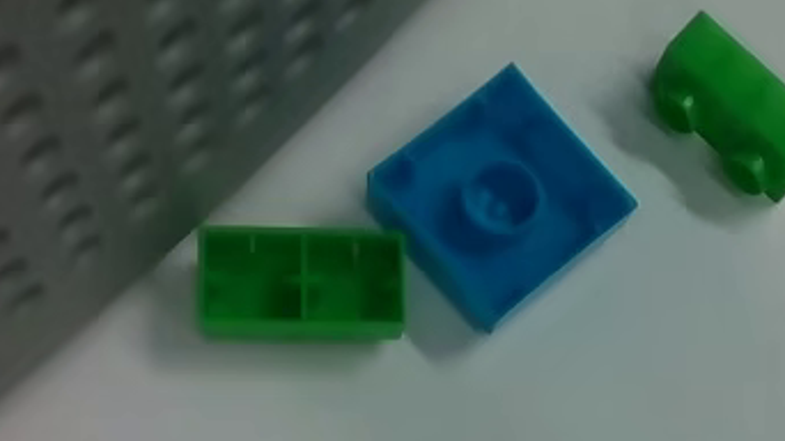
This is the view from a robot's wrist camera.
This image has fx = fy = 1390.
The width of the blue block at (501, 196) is 3 cm.
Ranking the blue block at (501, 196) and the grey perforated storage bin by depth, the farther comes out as the blue block.
